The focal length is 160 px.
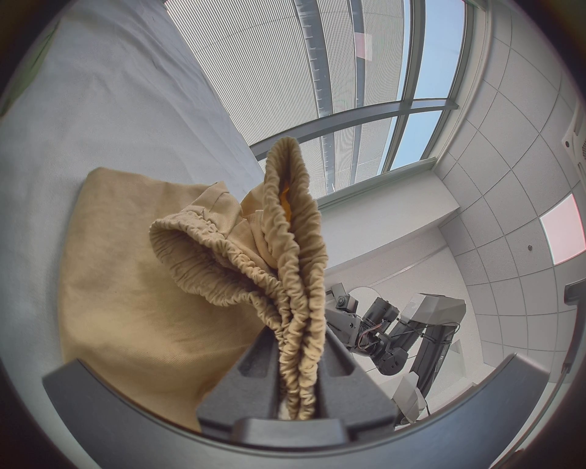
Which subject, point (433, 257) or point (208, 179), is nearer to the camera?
point (208, 179)

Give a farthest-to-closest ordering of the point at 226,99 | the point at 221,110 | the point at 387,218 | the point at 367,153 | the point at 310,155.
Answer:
1. the point at 387,218
2. the point at 367,153
3. the point at 310,155
4. the point at 226,99
5. the point at 221,110

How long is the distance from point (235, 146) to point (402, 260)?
2.870 m

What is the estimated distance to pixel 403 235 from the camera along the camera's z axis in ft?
6.017

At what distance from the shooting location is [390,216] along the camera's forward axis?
191.5cm

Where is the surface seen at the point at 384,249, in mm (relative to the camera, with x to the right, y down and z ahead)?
(1344, 216, 2120)

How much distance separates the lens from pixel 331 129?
46.56 inches

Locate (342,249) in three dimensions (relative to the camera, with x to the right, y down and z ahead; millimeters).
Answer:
(627, 183, 1954)

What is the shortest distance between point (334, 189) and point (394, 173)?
2.940 ft

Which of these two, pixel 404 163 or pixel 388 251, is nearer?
pixel 404 163

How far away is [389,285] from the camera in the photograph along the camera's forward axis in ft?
7.561

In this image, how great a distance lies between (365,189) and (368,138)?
700mm

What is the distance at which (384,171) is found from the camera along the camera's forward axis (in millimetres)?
2064

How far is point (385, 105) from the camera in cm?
112.7

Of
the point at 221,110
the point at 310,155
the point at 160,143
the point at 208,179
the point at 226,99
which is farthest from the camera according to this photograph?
the point at 310,155

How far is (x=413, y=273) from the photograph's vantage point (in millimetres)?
2267

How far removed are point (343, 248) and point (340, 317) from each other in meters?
1.849

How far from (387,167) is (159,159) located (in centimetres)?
257.4

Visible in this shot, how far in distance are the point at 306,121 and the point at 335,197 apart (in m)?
1.014

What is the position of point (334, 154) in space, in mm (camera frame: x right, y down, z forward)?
(438, -843, 1533)

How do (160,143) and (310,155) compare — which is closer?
(160,143)

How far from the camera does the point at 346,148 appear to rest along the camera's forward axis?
1500 millimetres

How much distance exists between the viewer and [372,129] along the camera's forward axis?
135.0cm
